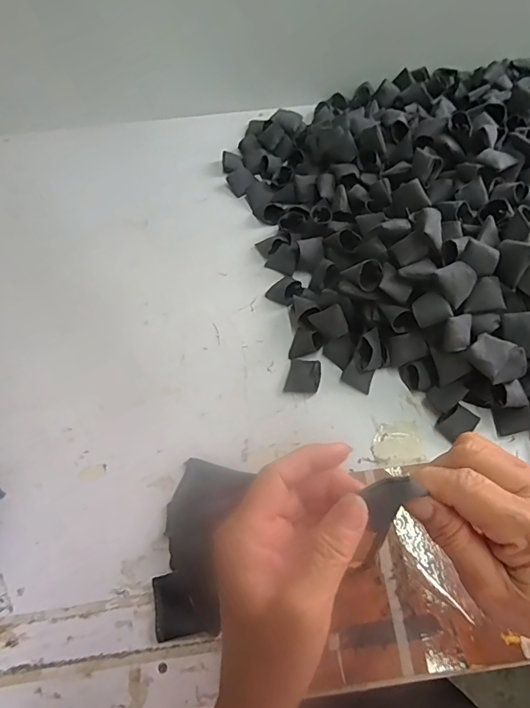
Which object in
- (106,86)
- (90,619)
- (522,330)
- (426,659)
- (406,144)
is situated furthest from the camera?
(106,86)

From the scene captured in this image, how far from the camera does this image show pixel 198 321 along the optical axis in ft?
1.95

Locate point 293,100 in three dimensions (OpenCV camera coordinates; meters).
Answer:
(0.056, -0.463, 0.866)

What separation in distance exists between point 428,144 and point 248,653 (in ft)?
2.13

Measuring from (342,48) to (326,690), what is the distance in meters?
0.92

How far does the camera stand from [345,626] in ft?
1.22

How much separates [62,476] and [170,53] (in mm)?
739

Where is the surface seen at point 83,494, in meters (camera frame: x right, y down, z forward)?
(-0.189, 0.149, 0.480)

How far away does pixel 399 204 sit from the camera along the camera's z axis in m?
0.57

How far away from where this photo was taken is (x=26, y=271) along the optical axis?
671 millimetres

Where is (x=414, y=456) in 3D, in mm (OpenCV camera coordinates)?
(160, 110, 464)

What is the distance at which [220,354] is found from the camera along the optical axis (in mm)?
561

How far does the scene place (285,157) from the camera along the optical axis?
0.75m

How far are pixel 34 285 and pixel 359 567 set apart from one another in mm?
555

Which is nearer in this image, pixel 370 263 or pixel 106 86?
pixel 370 263

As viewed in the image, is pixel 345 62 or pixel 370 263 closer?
pixel 370 263

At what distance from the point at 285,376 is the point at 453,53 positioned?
71.4cm

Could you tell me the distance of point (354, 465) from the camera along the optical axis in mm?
464

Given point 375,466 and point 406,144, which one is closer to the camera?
point 375,466

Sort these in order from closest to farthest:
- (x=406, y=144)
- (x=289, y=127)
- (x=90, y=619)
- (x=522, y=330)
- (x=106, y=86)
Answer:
(x=90, y=619), (x=522, y=330), (x=406, y=144), (x=289, y=127), (x=106, y=86)

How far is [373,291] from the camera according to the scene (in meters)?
0.50

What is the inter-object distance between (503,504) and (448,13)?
896 mm

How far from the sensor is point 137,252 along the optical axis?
26.71 inches
